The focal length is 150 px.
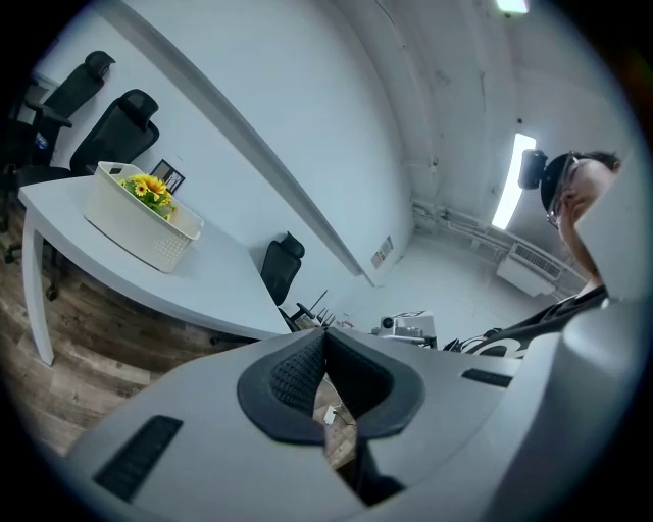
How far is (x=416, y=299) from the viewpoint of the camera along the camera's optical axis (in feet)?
7.642

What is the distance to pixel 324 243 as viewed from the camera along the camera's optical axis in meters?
1.757

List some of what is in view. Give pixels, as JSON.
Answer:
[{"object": "flowers", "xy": [149, 188]}]

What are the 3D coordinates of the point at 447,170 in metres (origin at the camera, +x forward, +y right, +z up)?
(1.566, 1.625, 1.141)

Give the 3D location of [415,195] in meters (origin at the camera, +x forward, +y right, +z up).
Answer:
(2.199, 1.480, 1.001)

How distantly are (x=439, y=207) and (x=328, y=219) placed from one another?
1.856 m

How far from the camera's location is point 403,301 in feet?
7.935

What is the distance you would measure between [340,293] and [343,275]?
329 millimetres

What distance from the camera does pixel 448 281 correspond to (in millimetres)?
2181

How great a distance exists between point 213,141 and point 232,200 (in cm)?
45.1

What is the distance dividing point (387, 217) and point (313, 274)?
4.249ft

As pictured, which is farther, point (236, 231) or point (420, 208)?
point (420, 208)

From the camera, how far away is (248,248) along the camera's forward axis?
1262mm

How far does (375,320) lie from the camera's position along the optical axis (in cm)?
247.2

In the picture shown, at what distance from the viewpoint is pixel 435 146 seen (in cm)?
134.7

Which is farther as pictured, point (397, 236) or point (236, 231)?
point (397, 236)

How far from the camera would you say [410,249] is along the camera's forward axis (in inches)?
110.93

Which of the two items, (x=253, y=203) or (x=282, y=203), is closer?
(x=253, y=203)
